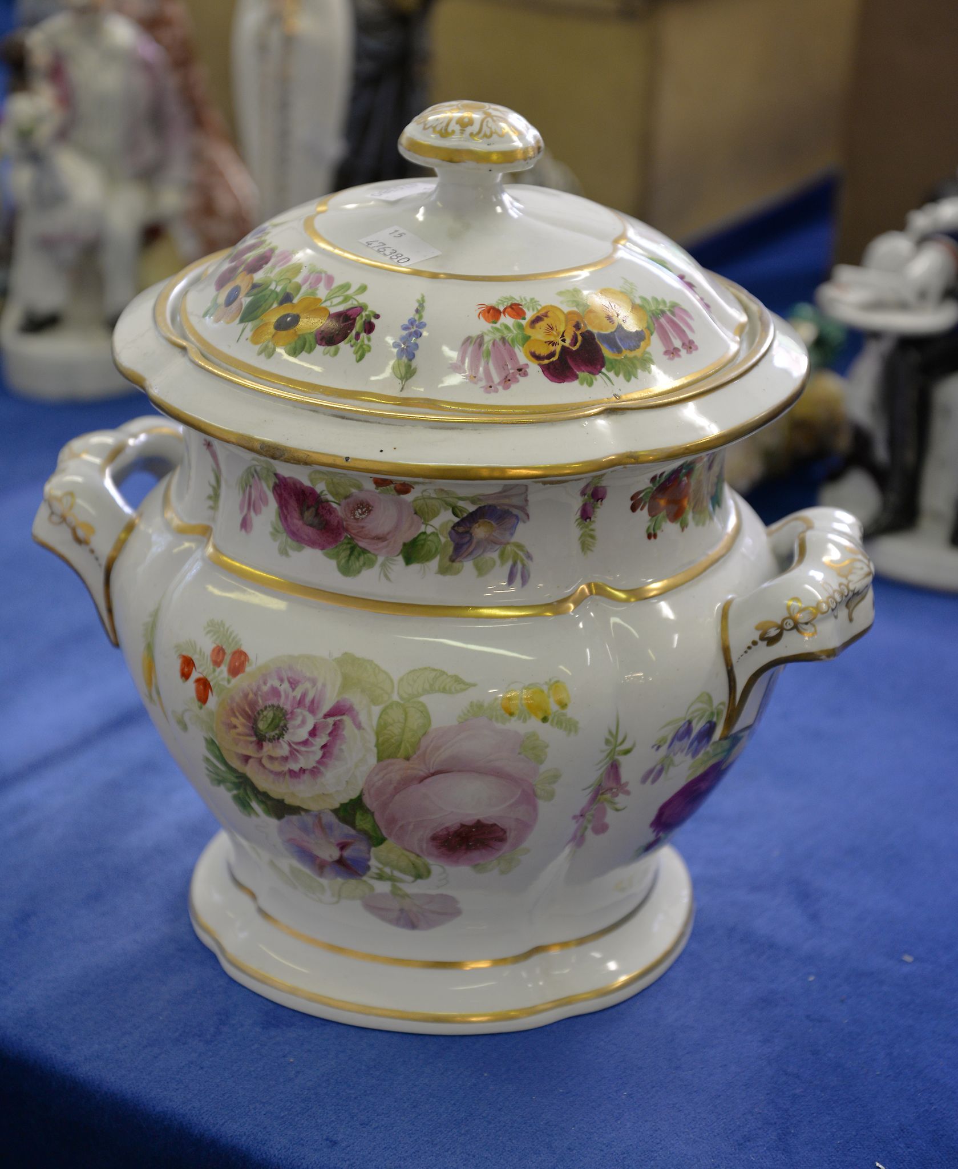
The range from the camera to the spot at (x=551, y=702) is 0.692 m.
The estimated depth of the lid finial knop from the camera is 0.701 m.
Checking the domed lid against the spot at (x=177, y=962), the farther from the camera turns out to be the spot at (x=177, y=962).
